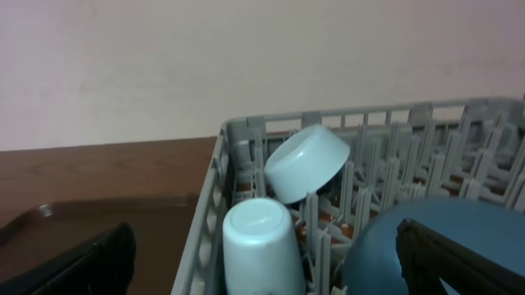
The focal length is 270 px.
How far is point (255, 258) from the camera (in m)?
0.20
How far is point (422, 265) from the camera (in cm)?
8.1
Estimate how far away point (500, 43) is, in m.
0.53
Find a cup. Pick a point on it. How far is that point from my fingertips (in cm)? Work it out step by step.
Where the fingertips would meet: pixel (259, 243), depth ≈ 9.5 cm
Cup: pixel (263, 265), depth ≈ 20.3 cm
Ahead = object depth - fingertip depth = 20.3 - 9.5 = 10.8 cm
Right of the fingertips ≈ 0.3 cm
Down from the fingertips ≈ 5.6 cm
Total distance = sqrt(ahead^2 + right^2 + down^2) = sqrt(10.8^2 + 0.3^2 + 5.6^2) = 12.2 cm
